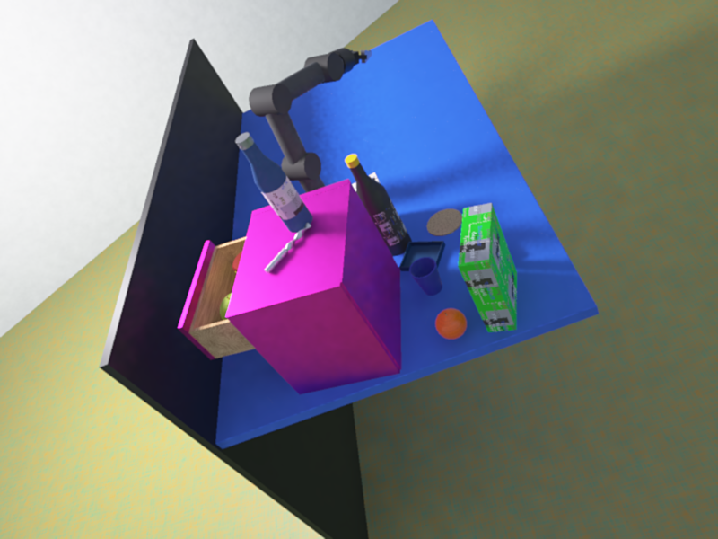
> What depth does the camera see the coaster seen at (444, 222) at?
Close to 4.9 feet.
> Estimate the depth separation of the point at (378, 210) relative to the point at (263, 268).
Approximately 0.7 feet.
> Depth estimate for the bottle seen at (275, 186), please.
Its depth is about 3.7 feet.
> Hey, which is nearer the camera, the point at (405, 284) or the point at (393, 198)?
The point at (405, 284) is the nearer one.
